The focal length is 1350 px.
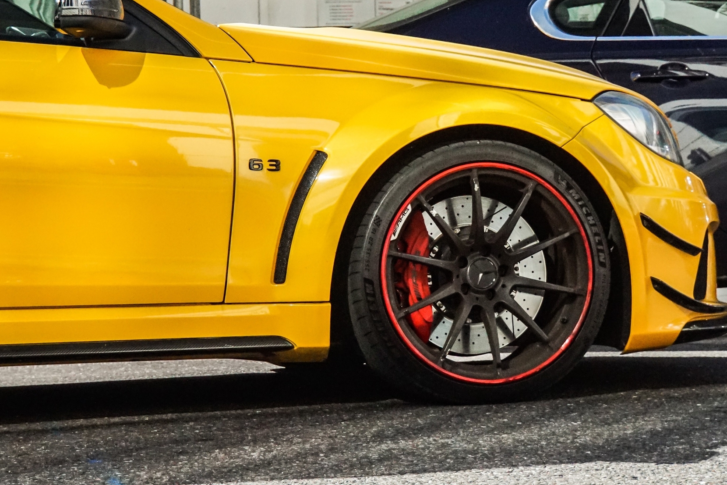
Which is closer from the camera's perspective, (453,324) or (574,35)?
(453,324)

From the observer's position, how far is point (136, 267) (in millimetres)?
3538

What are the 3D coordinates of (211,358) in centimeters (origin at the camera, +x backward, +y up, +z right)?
(-387, -33, -44)

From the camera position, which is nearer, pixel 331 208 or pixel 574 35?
pixel 331 208

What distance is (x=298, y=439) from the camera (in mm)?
3490

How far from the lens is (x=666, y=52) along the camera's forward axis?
16.3 ft

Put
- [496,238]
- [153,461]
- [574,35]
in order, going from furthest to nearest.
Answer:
[574,35] → [496,238] → [153,461]

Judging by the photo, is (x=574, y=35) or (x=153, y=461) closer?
(x=153, y=461)

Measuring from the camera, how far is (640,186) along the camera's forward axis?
397cm

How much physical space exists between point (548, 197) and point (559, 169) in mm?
92

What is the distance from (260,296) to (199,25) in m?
0.77

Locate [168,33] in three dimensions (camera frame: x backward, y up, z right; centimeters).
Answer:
(-367, 57, -54)

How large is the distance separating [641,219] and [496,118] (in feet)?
1.71

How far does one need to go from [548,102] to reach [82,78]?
53.2 inches

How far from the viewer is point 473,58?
13.1ft

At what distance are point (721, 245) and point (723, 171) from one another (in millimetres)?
271

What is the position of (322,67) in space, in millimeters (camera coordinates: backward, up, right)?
(-3756, 489, -113)

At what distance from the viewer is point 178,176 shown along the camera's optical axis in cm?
354

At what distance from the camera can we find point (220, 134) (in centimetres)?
358

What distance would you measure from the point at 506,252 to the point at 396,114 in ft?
1.67

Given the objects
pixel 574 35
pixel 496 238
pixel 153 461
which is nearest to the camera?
pixel 153 461

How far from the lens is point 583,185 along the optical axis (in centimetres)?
402

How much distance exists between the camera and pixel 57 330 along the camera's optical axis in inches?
137
